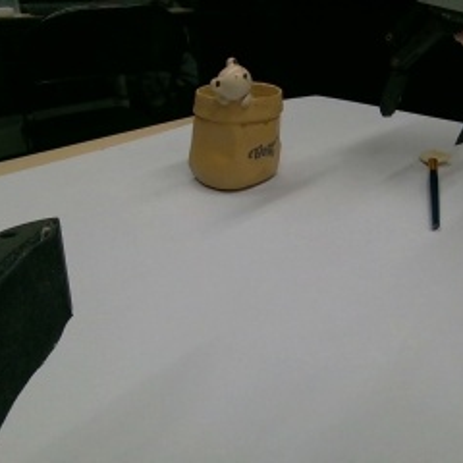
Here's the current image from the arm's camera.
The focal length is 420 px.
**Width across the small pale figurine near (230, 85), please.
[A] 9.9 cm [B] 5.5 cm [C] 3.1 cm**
C

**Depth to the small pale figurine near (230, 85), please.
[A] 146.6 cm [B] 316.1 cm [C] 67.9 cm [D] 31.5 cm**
D

